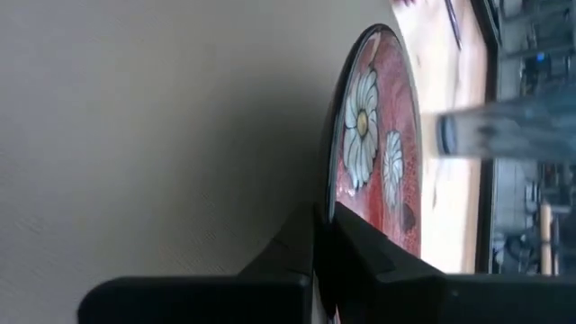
What's the z-distance of the point at (476, 164) from the camera? Report lengths in mm. Answer in JSON.
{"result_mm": 548}
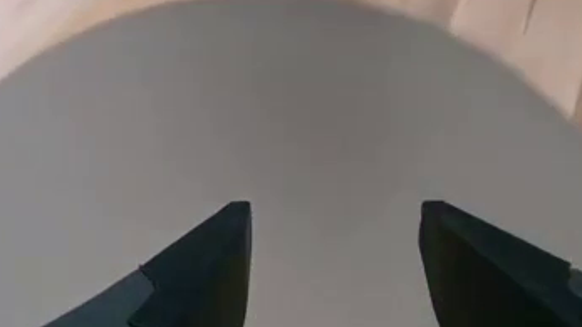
What's the z-distance of the point at (7, 126) from the camera? Report lengths in mm. Answer in JSON.
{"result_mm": 300}
